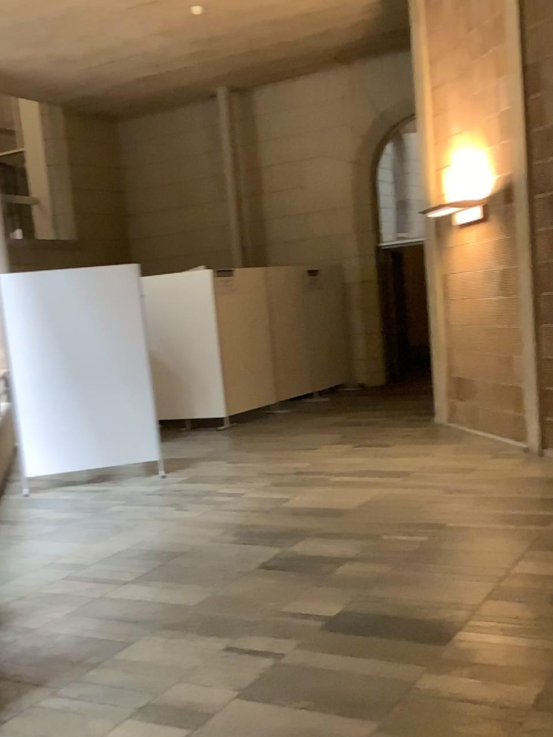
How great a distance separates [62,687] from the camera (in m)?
3.67

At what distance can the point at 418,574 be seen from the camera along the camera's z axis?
4.74 meters

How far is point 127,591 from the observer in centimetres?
478

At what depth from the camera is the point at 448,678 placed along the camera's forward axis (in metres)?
3.48

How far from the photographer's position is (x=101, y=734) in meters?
3.22

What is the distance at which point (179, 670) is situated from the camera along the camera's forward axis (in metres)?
3.76

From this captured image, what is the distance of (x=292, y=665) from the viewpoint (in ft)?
12.2

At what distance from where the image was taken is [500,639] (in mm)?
3800
